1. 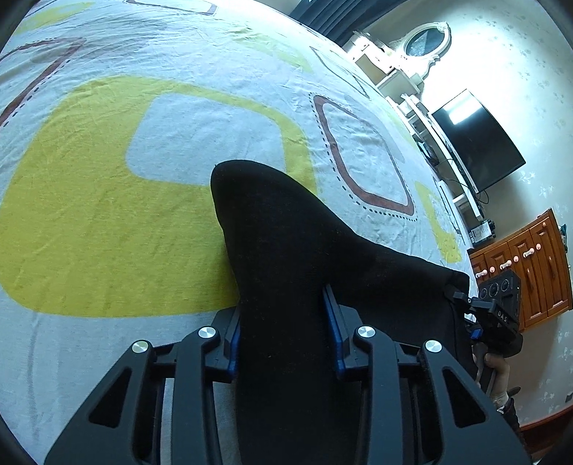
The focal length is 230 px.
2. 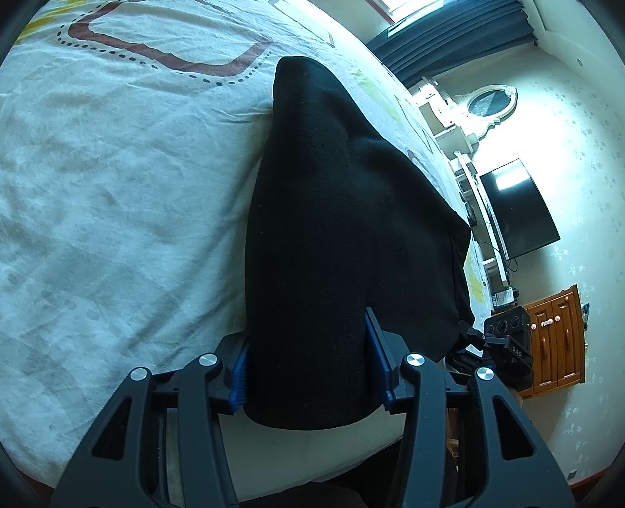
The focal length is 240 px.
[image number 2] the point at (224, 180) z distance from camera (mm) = 115
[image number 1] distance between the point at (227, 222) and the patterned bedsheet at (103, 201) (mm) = 69
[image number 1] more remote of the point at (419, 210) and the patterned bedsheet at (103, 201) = point at (419, 210)
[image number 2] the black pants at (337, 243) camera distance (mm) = 111
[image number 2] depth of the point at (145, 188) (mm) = 84
